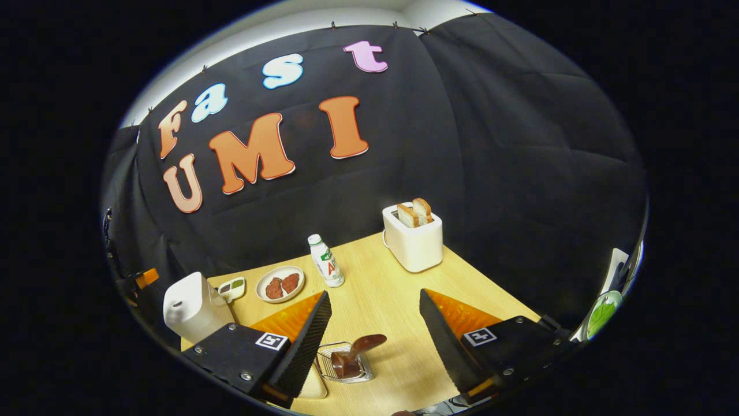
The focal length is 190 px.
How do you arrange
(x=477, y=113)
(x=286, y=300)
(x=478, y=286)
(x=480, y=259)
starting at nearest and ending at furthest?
(x=478, y=286) → (x=286, y=300) → (x=477, y=113) → (x=480, y=259)

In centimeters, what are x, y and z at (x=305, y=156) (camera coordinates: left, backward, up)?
(27.8, -71.5, 26.4)

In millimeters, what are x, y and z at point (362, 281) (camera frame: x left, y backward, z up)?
(26, -540, -244)

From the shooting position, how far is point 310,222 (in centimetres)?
82.1

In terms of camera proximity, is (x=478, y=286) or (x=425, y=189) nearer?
(x=478, y=286)

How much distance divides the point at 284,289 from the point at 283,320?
1.840 ft

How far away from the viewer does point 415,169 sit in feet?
2.87

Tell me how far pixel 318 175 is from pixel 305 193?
0.10 meters

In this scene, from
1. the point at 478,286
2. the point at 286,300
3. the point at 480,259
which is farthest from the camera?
the point at 480,259

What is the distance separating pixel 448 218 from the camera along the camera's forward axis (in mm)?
1030

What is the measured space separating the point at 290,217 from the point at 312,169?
0.863ft

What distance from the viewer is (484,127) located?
636 mm

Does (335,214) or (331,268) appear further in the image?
(335,214)

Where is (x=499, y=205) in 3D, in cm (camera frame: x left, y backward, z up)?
(-58.6, -70.3, 3.0)

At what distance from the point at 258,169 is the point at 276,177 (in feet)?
0.30

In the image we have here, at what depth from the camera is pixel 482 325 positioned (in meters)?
0.07

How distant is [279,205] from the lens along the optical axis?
75.3cm

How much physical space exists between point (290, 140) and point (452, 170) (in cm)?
82.7

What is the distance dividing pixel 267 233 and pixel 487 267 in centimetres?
115.8

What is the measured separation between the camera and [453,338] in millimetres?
67

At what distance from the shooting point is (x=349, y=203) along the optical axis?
845 millimetres

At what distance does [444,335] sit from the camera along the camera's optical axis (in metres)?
0.07

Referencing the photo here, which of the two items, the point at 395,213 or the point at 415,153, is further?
the point at 415,153
